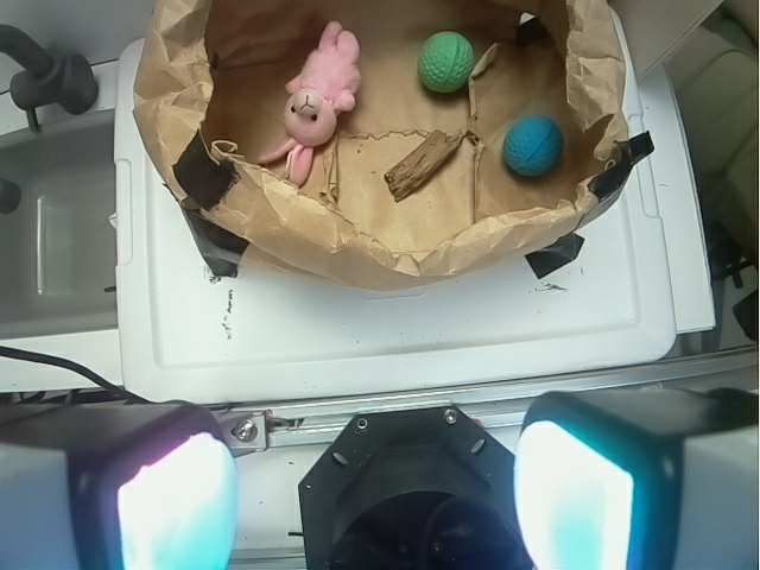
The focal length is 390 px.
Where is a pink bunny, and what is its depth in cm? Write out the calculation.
Position in the image: (323, 89)
Edge pixels: (279, 157), (356, 41)
Apparent size = √((356 - 279)² + (157 - 41)²) = 139 px
True size ≈ 9.4 cm
Depth = focal length · true size / apparent size = 390 · 9.4 / 139 = 26.4 cm
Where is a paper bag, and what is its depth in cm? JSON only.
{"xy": [220, 58], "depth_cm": 27.8}
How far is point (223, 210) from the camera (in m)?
0.178
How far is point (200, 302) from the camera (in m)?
0.285
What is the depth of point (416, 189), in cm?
28.8
